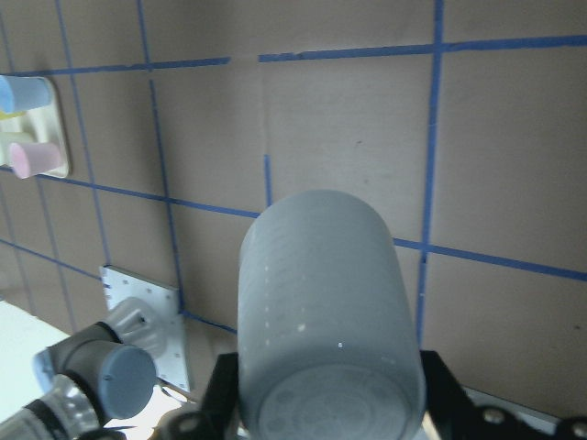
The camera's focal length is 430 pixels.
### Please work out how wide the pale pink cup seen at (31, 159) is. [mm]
Approximately 67 mm

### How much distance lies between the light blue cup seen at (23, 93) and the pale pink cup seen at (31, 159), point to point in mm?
Approximately 134 mm

